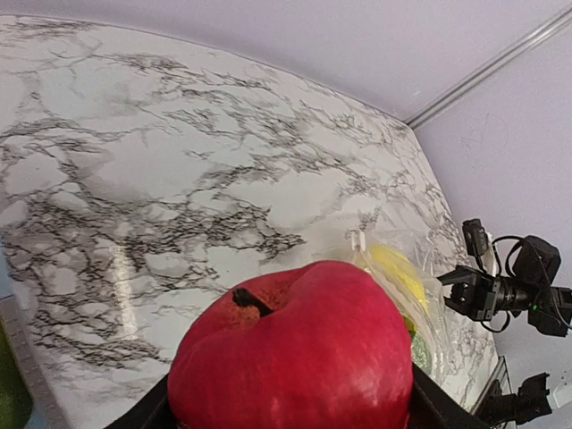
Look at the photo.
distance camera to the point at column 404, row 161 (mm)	654
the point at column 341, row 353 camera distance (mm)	66
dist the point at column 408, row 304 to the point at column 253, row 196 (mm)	220
